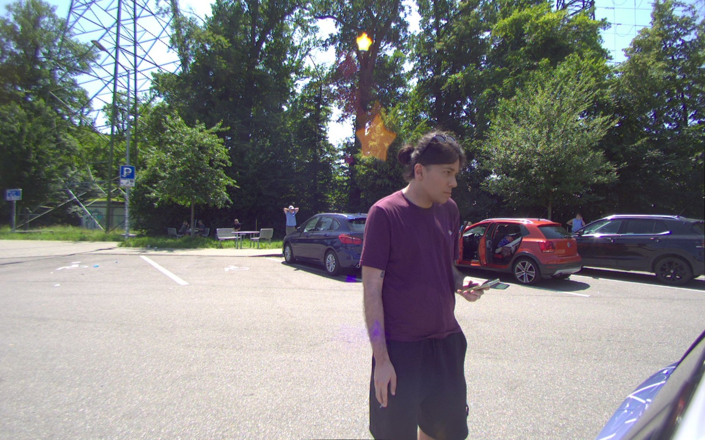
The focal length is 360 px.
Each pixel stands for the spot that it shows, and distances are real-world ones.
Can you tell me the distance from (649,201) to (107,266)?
25.0 m

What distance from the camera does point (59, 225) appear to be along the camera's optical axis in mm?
39303

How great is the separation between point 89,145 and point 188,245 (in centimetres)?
5093

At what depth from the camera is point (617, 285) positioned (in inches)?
312

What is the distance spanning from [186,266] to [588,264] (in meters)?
11.3

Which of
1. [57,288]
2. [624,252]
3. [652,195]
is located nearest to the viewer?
[57,288]

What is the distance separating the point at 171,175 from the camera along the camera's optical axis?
17.8 m

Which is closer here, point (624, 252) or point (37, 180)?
point (624, 252)

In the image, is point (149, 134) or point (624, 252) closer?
point (624, 252)

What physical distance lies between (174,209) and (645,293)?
30567 mm

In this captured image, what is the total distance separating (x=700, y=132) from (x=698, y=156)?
3.92ft

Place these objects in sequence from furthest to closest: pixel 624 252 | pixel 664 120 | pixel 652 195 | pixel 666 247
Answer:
pixel 664 120 → pixel 652 195 → pixel 624 252 → pixel 666 247

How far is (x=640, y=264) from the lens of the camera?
29.2 ft

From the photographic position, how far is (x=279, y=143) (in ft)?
99.0

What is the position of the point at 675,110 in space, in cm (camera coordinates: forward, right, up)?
(2186, 1965, 609)

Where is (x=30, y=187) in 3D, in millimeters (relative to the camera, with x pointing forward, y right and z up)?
(26607, -23189, 1989)

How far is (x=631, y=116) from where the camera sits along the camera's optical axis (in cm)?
2220

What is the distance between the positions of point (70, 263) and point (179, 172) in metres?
7.84

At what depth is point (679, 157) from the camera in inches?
775

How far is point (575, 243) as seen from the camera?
8.28 m

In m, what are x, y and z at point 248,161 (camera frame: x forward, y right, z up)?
(25.62, -6.98, 3.67)

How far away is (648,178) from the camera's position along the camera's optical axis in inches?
852

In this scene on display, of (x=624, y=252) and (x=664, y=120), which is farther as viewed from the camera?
(x=664, y=120)
